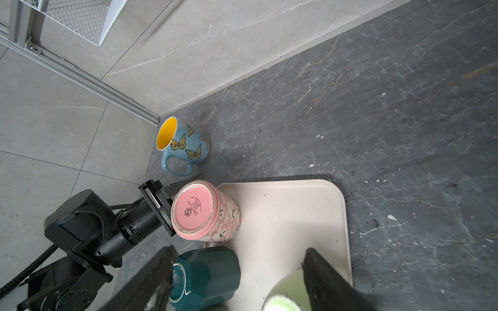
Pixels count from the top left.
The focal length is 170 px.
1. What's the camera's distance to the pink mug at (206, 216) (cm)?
Roughly 27.0 centimetres.
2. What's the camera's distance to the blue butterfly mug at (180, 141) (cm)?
Roughly 41.8 centimetres.
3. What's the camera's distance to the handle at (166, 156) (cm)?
Roughly 42.4 centimetres.
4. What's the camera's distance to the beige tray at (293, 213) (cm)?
Roughly 29.9 centimetres.
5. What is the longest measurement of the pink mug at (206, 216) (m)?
Estimated 0.126 metres.
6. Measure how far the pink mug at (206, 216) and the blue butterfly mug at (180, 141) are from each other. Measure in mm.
209 millimetres or so.
